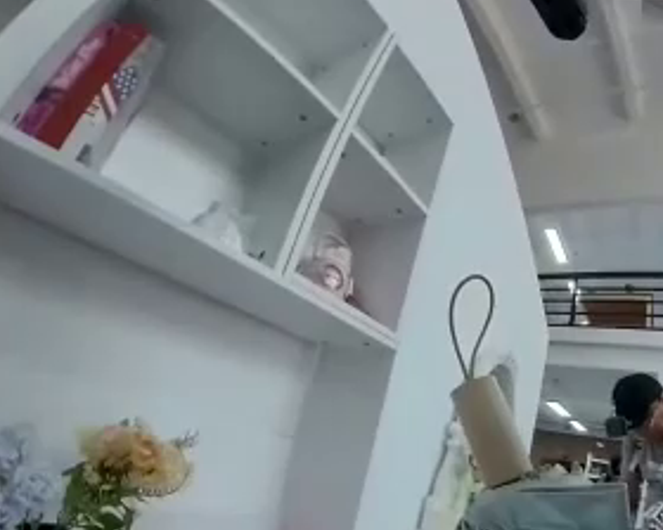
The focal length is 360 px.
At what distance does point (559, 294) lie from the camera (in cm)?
397.2

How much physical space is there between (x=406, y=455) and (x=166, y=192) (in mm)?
959

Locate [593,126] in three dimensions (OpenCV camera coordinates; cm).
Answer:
(358.2, -233.7, 456.9)

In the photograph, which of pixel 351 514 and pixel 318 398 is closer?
pixel 351 514

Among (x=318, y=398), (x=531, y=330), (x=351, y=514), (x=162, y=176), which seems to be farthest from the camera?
(x=531, y=330)

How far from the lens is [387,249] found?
2.673 feet

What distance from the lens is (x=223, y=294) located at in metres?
0.67

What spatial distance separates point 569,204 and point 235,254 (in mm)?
5130

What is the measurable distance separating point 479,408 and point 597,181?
5474mm

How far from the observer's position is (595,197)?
163.16 inches

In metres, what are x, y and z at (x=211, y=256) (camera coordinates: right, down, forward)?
(-0.160, -0.015, 0.507)

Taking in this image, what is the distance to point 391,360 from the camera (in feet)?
2.20

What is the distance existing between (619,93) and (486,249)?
182.29 inches

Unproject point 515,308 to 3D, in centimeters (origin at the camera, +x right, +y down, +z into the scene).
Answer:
(95.9, 18.8, 174.1)

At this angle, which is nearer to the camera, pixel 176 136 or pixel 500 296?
pixel 176 136

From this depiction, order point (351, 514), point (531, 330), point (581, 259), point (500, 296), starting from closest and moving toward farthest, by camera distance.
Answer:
point (351, 514), point (500, 296), point (531, 330), point (581, 259)

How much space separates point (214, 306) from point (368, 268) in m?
0.33

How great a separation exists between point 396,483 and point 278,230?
33.85 inches

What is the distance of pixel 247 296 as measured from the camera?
2.087ft

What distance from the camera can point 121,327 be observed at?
0.59 m

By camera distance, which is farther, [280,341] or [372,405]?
[280,341]

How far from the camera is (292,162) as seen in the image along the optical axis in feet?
2.22

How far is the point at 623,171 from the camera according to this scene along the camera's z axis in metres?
4.02
